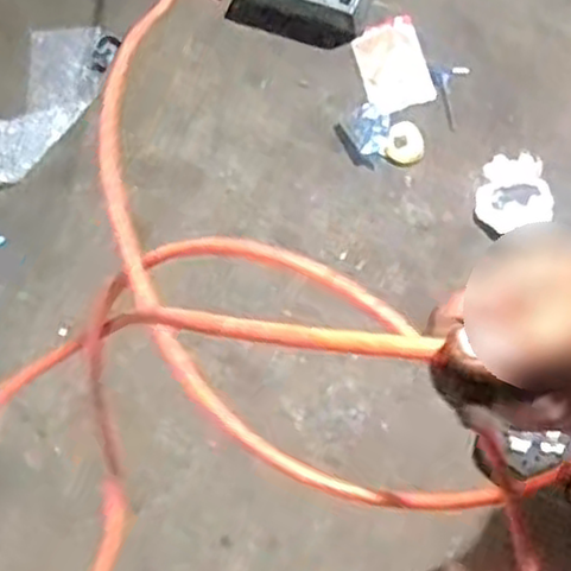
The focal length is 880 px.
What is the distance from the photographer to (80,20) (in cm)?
153.7

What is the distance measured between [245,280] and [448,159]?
1.256 feet

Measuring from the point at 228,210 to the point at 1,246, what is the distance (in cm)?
38.5

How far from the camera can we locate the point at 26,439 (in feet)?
4.67

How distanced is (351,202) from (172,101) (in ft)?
1.12

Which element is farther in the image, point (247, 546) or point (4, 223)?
point (4, 223)

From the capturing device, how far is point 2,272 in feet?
4.92

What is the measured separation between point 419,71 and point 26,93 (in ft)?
2.20

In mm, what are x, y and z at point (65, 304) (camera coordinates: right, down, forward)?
(-363, 29, 1513)

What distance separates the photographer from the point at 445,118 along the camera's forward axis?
1.42 metres

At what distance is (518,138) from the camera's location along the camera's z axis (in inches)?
56.07

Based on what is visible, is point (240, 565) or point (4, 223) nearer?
point (240, 565)

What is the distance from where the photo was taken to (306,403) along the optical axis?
1.34 meters

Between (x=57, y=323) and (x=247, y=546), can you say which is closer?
(x=247, y=546)

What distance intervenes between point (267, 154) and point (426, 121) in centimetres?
26.7

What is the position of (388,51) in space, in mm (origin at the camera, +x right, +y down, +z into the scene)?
(172, -392, 1438)

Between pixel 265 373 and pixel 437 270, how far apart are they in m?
0.33

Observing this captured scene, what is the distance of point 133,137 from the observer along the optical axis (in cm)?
140.4

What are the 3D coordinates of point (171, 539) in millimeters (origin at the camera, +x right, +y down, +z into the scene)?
(-163, 369, 1338)

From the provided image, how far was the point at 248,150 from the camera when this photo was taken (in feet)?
4.70

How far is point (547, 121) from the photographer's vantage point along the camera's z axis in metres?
1.48
